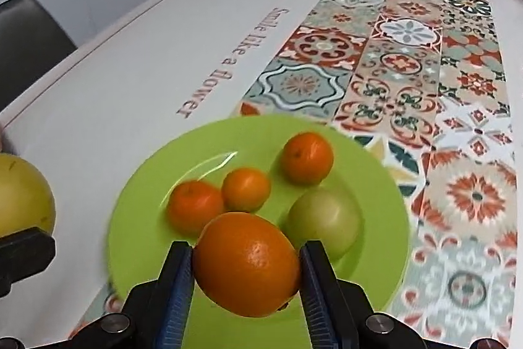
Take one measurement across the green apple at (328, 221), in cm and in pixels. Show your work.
Actual size ≈ 5.0 cm
Edges: (290, 209), (360, 232)
Size in the image = √((360 − 290)² + (232 − 209)²) = 74 px
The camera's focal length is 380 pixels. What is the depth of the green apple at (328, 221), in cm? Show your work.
Depth = focal length × actual size / size in the image = 380 × 5.0 / 74 = 25.7 cm
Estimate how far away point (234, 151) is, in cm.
33.0
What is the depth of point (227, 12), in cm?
56.5
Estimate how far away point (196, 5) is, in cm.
59.5
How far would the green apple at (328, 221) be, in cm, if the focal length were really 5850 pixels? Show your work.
Depth = focal length × actual size / size in the image = 5850 × 5.0 / 74 = 395.3 cm
